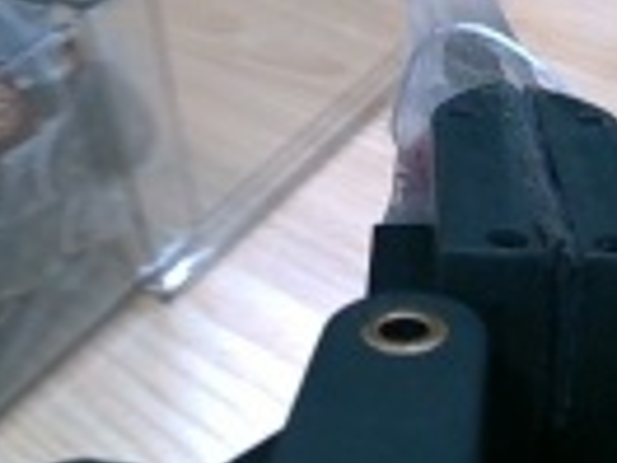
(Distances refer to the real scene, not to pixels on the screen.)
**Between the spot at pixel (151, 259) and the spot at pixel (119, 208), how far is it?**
approximately 26mm

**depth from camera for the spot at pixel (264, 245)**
approximately 326mm

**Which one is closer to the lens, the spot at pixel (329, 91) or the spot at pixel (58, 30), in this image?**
the spot at pixel (58, 30)

